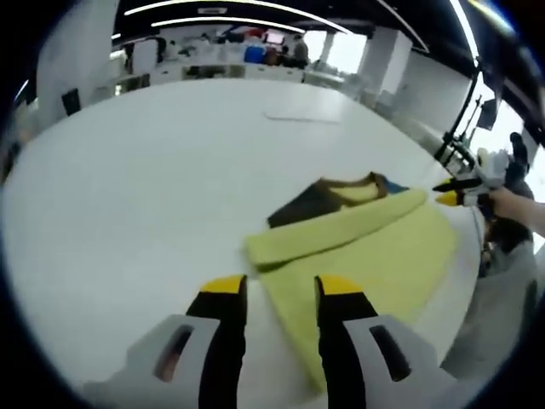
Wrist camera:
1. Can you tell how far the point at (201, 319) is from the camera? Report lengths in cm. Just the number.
6
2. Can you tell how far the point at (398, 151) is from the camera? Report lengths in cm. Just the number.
47
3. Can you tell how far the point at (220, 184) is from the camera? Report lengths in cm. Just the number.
22
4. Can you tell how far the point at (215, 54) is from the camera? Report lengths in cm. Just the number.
152
